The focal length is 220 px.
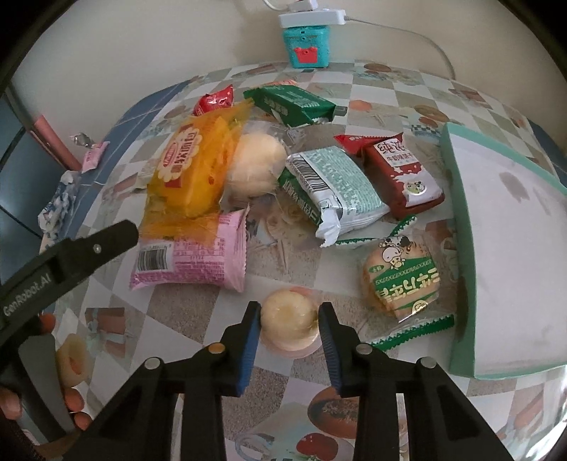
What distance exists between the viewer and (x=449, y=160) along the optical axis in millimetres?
149

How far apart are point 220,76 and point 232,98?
0.23m

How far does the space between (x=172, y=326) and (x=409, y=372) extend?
0.541 feet

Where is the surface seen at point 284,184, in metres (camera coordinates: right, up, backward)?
(-0.002, 0.048, -0.155)

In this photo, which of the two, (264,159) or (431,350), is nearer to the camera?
(431,350)

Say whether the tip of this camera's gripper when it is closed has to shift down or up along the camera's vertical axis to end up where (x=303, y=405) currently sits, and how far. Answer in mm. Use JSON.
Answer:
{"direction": "down", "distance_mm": 63}

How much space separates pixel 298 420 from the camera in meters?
0.11

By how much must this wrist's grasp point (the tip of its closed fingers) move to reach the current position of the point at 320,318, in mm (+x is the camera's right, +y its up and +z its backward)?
(16, 1, 21)

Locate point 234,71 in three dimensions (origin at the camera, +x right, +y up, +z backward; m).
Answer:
(-0.116, 0.395, -0.352)

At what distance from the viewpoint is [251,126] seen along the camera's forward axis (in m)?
0.16

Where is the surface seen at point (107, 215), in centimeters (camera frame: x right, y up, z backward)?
(-25.5, 4.9, -22.9)

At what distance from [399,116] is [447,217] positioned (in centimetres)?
14.9

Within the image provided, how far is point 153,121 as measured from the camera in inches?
12.91

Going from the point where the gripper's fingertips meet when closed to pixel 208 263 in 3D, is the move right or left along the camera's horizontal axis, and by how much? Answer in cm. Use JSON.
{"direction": "left", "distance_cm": 5.1}

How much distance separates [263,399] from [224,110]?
0.652 ft

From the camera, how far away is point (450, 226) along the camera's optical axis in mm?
143

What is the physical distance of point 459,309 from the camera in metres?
0.12

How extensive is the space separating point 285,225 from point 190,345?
119mm

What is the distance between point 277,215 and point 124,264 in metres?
0.17

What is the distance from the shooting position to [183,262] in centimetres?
13.4

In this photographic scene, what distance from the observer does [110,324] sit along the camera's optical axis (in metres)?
0.16

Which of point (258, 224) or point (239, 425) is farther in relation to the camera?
point (258, 224)

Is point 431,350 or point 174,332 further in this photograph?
point 174,332

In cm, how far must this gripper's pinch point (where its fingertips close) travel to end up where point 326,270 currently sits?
4.0

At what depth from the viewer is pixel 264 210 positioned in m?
0.18
